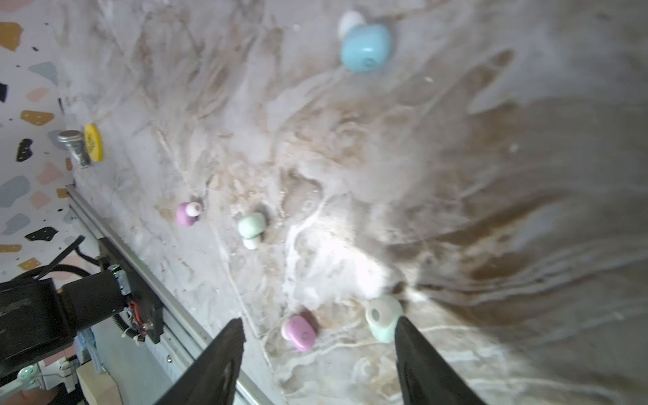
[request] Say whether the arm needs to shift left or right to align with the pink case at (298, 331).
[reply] Left
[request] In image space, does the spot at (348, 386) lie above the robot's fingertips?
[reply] No
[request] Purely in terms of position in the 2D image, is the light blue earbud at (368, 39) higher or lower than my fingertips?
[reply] Higher
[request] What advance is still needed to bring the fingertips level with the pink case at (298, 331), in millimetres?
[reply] Approx. 34 millimetres
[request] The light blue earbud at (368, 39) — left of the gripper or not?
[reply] No
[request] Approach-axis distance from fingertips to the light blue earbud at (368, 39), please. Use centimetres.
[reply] Approx. 4.7 centimetres
